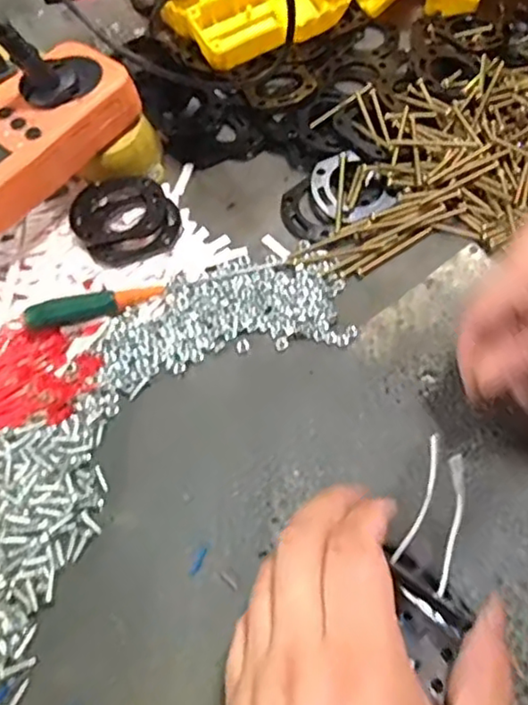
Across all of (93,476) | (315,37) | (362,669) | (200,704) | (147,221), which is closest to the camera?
(362,669)

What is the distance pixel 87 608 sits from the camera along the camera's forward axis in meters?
0.318

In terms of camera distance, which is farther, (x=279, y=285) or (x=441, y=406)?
(x=279, y=285)

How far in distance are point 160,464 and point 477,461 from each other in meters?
0.161

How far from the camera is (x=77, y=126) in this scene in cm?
35.5

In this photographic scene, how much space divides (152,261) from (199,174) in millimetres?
75

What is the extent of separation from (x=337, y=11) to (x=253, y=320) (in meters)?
0.256

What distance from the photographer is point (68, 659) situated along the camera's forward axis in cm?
30.9

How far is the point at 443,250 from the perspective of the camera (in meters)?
0.360

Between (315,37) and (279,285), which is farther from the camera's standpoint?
(315,37)

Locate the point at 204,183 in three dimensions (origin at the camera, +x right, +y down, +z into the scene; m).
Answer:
(-0.039, -0.116, 0.411)

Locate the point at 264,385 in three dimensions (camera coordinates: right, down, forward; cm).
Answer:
(0.2, 1.6, 34.6)

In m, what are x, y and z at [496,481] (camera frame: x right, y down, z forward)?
(0.114, 0.062, 0.298)

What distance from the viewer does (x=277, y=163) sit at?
1.352 ft

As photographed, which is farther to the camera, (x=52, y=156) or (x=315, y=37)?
(x=315, y=37)

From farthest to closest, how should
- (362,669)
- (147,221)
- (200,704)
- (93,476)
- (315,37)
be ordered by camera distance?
(315,37), (147,221), (93,476), (200,704), (362,669)

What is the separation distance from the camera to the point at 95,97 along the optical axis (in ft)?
1.181

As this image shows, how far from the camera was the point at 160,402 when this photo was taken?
0.353 meters

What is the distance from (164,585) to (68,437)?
8.8 cm

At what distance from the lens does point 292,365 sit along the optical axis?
346mm

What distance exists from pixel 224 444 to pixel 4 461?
0.108m

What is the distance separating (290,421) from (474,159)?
0.656 ft

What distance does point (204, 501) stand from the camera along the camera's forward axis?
32.7 cm
